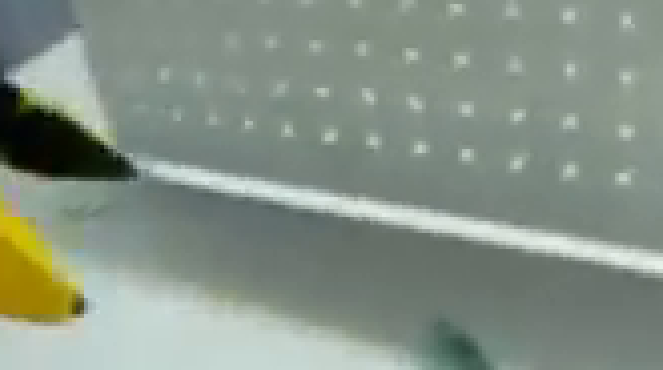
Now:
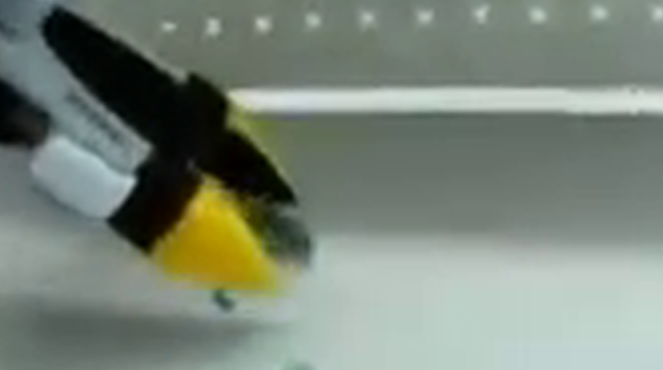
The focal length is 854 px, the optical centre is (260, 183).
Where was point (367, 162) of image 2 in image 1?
[545, 305]
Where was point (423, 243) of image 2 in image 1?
out of view
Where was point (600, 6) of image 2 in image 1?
out of view
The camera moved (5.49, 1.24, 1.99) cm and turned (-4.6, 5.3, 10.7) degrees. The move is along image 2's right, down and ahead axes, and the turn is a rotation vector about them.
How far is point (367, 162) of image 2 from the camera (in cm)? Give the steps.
Same point in image 1: (545, 305)
Lens distortion: too large to triangulate
Depth ≈ 37.5 cm
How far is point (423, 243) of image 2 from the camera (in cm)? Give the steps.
Same point in image 1: out of view, so can't triangulate
Depth ≈ 32.8 cm
